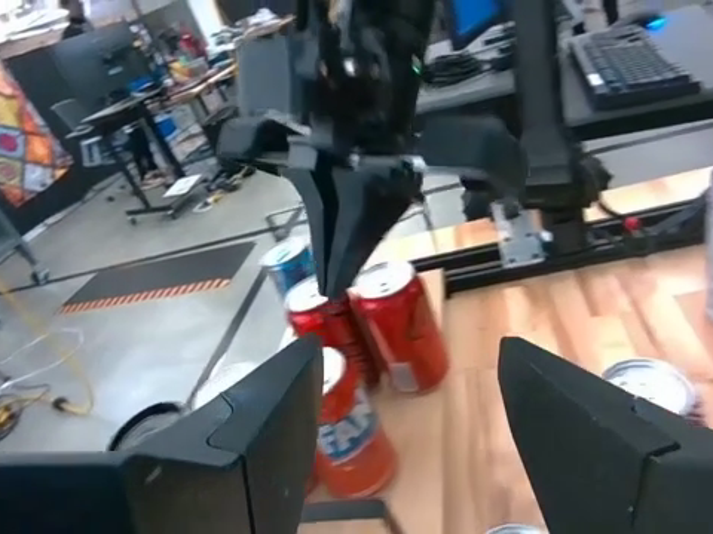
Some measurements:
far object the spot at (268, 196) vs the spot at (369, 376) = spot at (268, 196)
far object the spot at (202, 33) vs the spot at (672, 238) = spot at (202, 33)
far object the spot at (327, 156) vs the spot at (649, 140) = spot at (649, 140)
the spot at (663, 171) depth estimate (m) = 2.30
